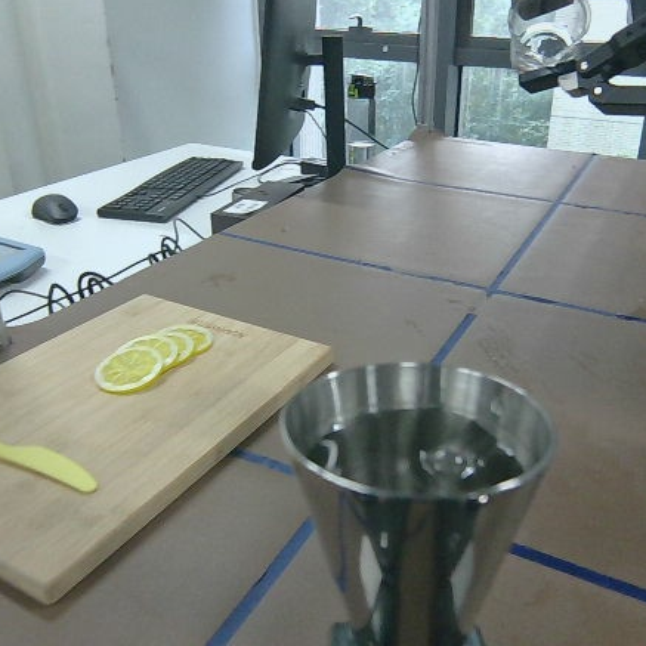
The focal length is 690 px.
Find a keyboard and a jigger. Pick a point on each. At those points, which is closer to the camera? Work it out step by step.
Keyboard: at (182, 184), depth ≈ 148.8 cm
Jigger: at (422, 460), depth ≈ 17.5 cm
Compare the depths: 17.5 < 148.8
Closer to the camera: jigger
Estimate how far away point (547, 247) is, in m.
0.95
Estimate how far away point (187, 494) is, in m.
0.49
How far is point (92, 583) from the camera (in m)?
0.41
